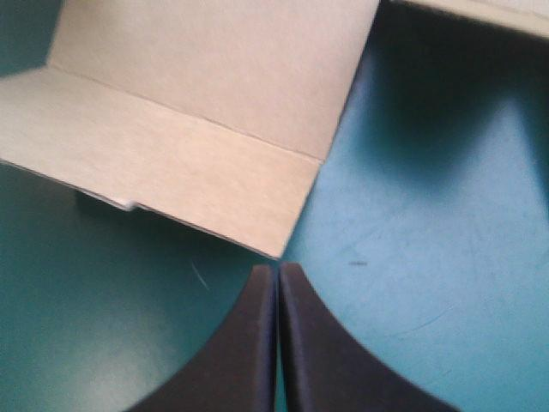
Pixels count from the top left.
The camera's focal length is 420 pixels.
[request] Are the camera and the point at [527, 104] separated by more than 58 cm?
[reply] no
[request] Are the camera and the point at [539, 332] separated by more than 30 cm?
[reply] no
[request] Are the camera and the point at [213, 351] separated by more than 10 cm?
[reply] no
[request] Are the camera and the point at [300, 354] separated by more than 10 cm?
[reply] no
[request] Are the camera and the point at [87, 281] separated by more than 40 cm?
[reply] no
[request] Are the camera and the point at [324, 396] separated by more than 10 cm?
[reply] no
